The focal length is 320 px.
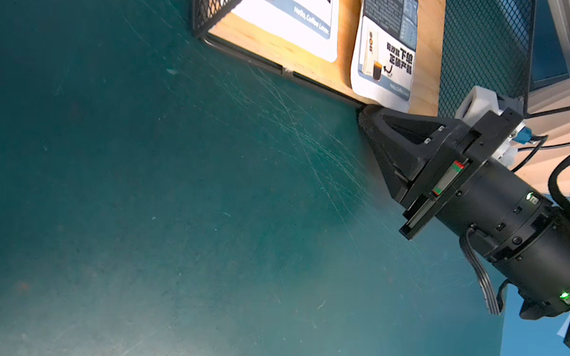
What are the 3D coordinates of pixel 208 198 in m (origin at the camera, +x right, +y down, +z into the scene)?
(-0.047, 0.013, 0.195)

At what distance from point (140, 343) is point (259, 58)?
7.01 inches

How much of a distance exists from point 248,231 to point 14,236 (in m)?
0.122

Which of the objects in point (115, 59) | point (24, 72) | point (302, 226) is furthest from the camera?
point (302, 226)

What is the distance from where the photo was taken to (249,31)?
0.201 m

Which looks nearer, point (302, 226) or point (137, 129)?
point (137, 129)

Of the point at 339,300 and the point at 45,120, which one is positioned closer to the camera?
the point at 45,120

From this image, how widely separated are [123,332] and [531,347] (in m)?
0.719

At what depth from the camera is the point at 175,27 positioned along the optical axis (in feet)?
0.612

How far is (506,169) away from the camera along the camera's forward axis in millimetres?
226

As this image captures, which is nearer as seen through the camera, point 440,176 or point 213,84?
point 213,84

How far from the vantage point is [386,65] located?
29.2 cm

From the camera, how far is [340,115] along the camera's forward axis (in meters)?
0.280

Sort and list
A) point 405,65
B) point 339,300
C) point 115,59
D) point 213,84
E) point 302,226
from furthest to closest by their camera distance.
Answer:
point 405,65 → point 339,300 → point 302,226 → point 213,84 → point 115,59

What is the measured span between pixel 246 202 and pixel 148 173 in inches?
2.54

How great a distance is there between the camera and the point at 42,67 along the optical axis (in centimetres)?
14.6

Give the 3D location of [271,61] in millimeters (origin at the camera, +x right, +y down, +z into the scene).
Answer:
(-9, -71, 226)

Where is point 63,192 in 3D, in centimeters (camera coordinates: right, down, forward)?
(-10.2, 0.7, 14.7)

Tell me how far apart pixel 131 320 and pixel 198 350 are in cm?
4.7

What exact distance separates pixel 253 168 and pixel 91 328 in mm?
126

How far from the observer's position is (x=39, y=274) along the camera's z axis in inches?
5.42

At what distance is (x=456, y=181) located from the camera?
0.712 feet

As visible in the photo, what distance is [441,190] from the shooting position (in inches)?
8.85
